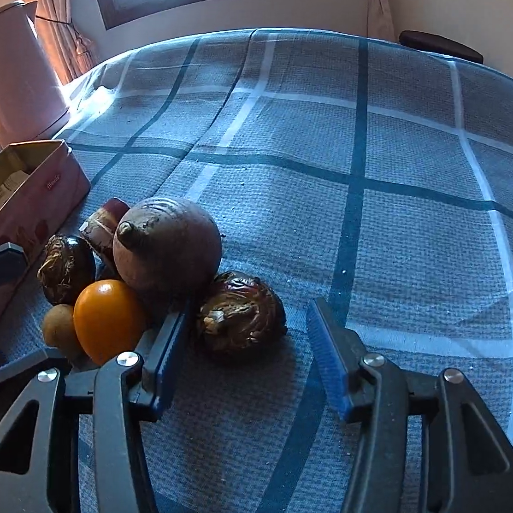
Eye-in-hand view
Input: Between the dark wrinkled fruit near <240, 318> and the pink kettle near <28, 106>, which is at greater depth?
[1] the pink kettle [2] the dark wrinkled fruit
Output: 1
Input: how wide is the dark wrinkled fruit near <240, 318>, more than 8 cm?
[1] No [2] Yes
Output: 1
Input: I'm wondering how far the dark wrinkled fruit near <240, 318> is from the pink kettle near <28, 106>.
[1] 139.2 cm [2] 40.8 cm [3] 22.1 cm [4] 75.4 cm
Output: 2
